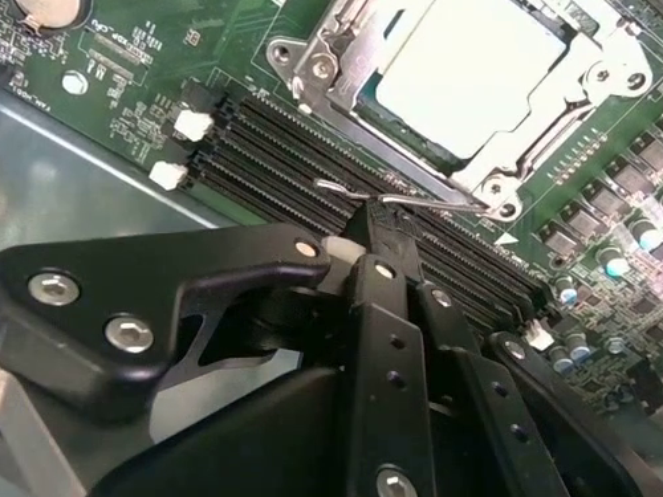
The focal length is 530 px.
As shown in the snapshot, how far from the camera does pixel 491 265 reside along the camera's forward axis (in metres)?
0.197

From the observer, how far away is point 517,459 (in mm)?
75

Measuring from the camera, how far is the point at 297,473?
2.60 inches

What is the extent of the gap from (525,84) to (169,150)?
0.363 ft

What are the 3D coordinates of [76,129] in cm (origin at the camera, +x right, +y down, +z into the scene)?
(-8.8, -4.1, 18.4)

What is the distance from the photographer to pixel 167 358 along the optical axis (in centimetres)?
7.0

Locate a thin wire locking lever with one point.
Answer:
(431, 203)

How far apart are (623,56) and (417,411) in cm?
13.4

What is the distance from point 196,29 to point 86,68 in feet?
0.131

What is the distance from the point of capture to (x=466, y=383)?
92 mm

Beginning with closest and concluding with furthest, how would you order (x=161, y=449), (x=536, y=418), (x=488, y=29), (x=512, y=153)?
1. (x=161, y=449)
2. (x=536, y=418)
3. (x=488, y=29)
4. (x=512, y=153)

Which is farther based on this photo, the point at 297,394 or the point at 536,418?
the point at 536,418

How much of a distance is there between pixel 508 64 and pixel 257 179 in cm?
8.9

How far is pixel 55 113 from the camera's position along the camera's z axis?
18.1 centimetres

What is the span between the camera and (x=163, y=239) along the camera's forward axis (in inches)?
3.61

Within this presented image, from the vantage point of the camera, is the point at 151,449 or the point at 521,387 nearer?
the point at 151,449

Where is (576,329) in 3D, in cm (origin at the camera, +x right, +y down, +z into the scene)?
(10.2, 3.4, 21.5)

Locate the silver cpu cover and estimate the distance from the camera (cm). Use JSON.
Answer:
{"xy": [318, 64], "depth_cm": 15.9}

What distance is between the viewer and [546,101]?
15.9cm
